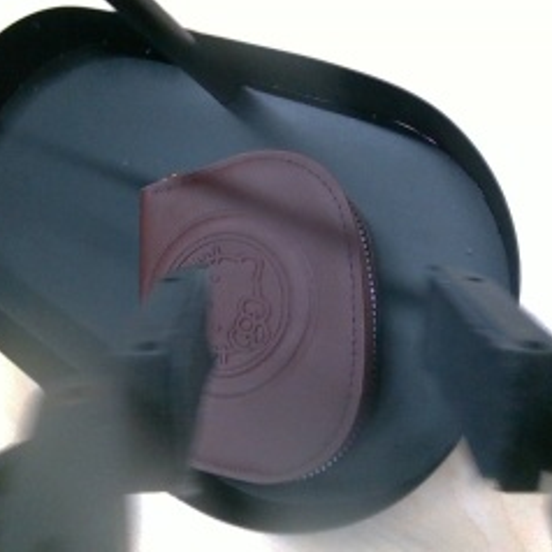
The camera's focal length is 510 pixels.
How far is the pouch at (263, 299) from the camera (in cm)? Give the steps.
Physical size ≈ 10.4 cm
Edges: (220, 163), (317, 468)
Size in the image = √((317 − 220)² + (468 − 163)²) = 320 px
Depth = focal length × physical size ÷ size in the image = 510 × 10.4 ÷ 320 = 16.6 cm
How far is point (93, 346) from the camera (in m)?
0.226
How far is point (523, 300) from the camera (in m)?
0.159
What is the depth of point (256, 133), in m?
0.213
